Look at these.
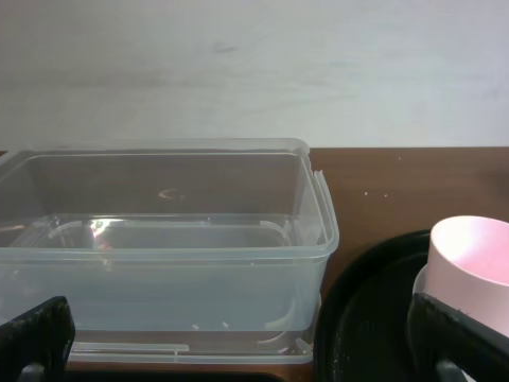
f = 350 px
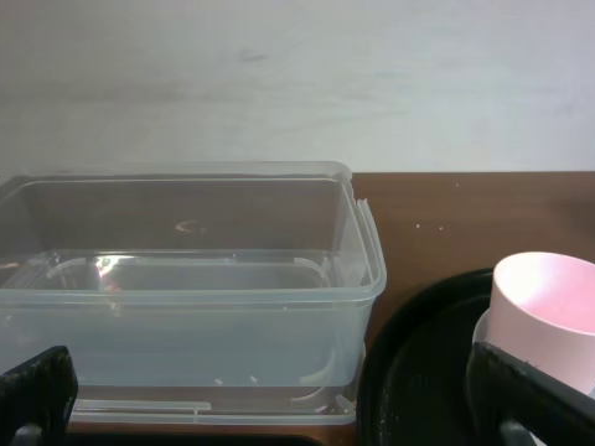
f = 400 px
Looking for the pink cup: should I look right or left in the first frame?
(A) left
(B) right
B
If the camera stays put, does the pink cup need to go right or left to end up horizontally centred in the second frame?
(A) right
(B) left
B
